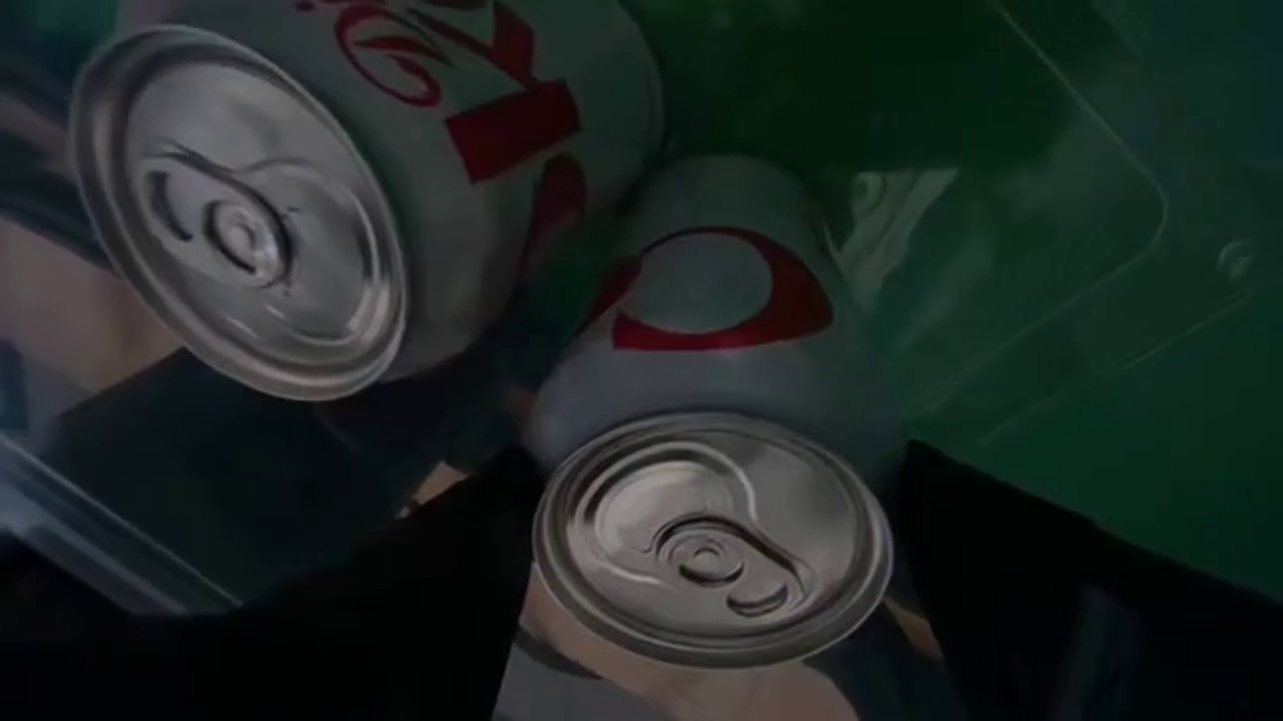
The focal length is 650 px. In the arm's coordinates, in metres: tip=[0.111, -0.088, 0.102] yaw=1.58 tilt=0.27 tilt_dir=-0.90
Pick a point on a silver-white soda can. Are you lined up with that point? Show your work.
Silver-white soda can: pixel (714, 531)
Going straight down, the gripper lands at: (706, 480)
Gap right in the picture: about 0.003 m
Gap up in the picture: about 0.001 m
Picture right, in the arm's axes = (cos(yaw), sin(yaw)) = (cos(1.58), sin(1.58)) = (-0.009, 1.000)
Picture up, in the arm's axes = (-sin(yaw), cos(yaw)) = (-1.000, -0.009)
Move = gap right * picture right + gap up * picture up = 0.003 * (-0.009, 1.000) + 0.001 * (-1.000, -0.009) = (-0.001, 0.003) m
Target = tip + move = (0.111, -0.088) + (-0.001, 0.003) = (0.110, -0.085) m
Distance to move = sqrt((-0.001)^2 + 0.003^2) = 0.003 m
Lined up (within 0.02 m)? 0.003 < 0.02, so yes
